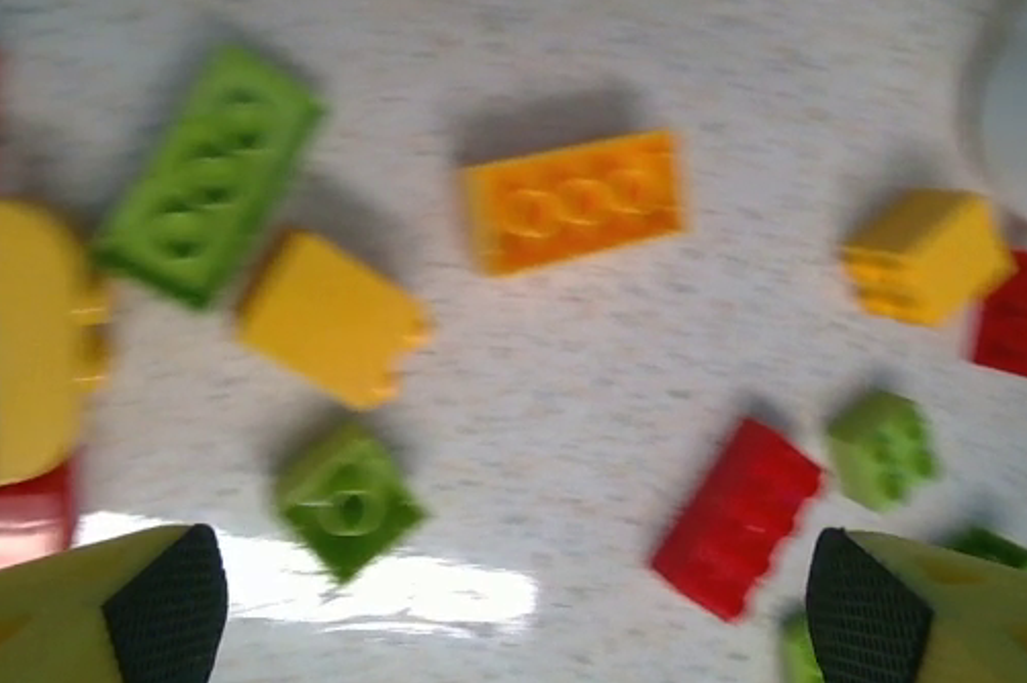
The distance between the camera and the small green brick at <185, 225> comes out to 201 mm.
Width-wise, the small green brick at <185, 225> comes in at 30 mm.
The real width of the green square brick at <880, 442> is roughly 36 mm.
The object referred to as the small green brick at <185, 225> is roughly 63 mm long.
